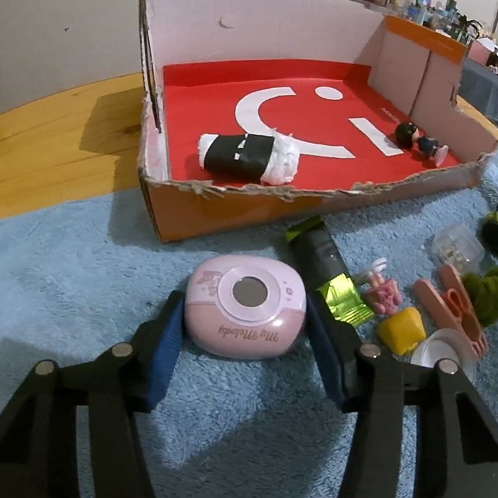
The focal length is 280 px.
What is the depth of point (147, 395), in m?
0.06
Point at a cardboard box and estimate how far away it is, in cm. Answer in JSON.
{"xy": [415, 65], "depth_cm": 22.9}
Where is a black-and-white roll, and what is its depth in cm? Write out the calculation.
Position in the image: (249, 157)
Endpoints: (199, 160), (299, 157)
Size in pixels = sqrt((299 - 199)^2 + (160 - 157)^2) = 100 px
Real size ≈ 5.8 cm
Distance from the camera = focal length * real size / size in pixels = 280 * 5.8 / 100 = 16.2 cm
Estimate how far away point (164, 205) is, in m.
0.12
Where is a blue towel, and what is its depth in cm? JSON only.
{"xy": [62, 281], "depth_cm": 12.5}
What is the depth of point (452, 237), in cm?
15.2
